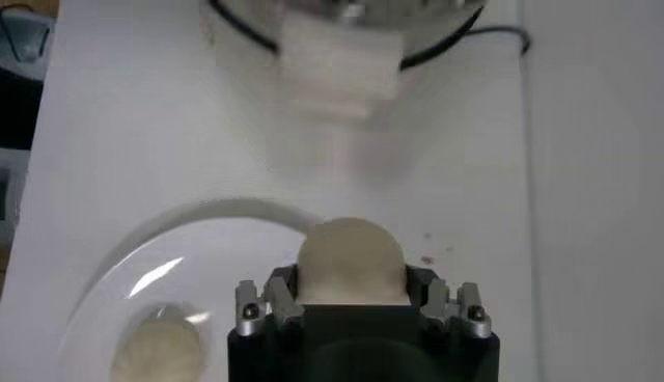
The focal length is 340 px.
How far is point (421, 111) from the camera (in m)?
0.451
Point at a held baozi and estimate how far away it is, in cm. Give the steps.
Position in the image: (351, 257)
Opposite edges: (297, 261), (405, 261)
Span in the image = 405 - 297 = 108 px
True span ≈ 7.1 cm
Distance = focal length · true span / span in the image = 340 · 7.1 / 108 = 22.4 cm
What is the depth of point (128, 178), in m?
0.372
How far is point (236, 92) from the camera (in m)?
0.407
